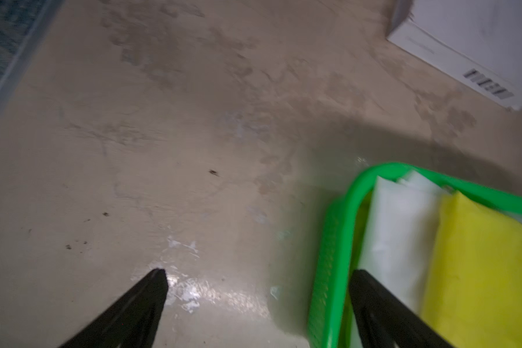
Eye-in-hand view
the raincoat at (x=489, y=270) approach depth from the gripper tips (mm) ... 54
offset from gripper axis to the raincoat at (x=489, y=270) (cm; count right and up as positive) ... [20.1, -6.6]
